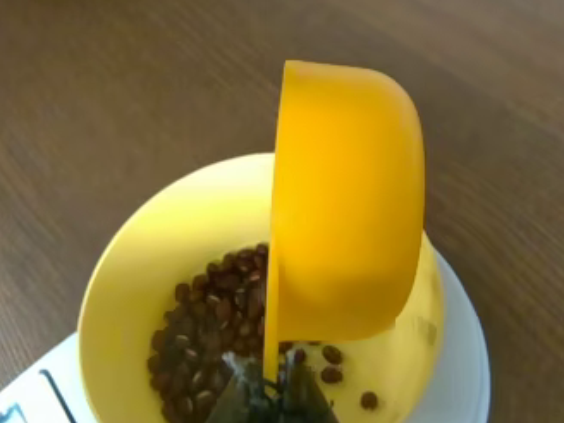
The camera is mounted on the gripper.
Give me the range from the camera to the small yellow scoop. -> 3.8 in, roughly.
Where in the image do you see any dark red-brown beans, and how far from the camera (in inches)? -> (208, 332), 8.5 in
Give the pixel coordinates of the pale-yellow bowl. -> (122, 281)
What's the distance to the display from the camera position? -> I don't see a display.
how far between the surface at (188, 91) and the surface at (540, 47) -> 9.0 in
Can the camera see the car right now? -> No.
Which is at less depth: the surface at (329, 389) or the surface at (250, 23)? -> Closer: the surface at (329, 389)
